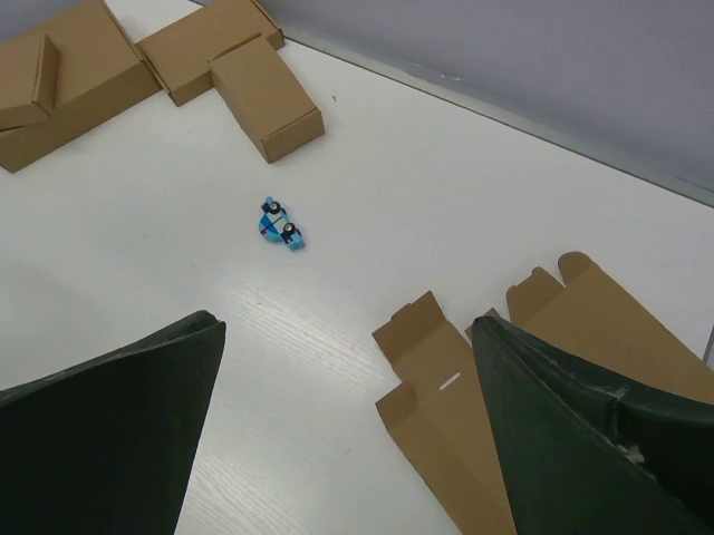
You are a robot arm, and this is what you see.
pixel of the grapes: Not in the image.
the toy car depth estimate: 574 mm.
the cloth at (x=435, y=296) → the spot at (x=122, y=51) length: Not found.
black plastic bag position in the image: Not in frame.
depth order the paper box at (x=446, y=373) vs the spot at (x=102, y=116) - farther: The spot at (x=102, y=116).
